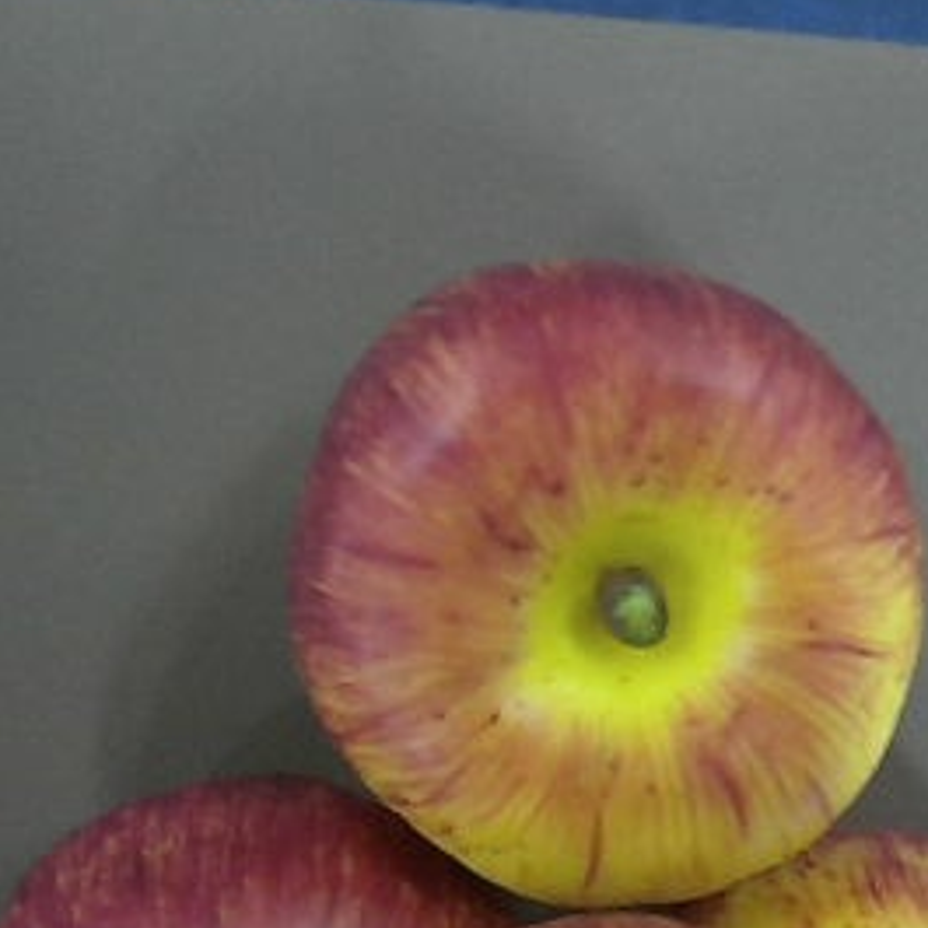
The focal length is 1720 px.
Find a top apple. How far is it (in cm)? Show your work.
Location: (607, 565)
Edges: (292, 583), (919, 583)
Size in pixels = 919 - 292 = 627 px
Physical size ≈ 6.2 cm
Distance from the camera = focal length × physical size / size in pixels = 1720 × 6.2 / 627 = 17.0 cm
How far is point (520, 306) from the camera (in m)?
0.165
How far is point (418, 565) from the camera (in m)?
0.161
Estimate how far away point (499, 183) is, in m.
0.212
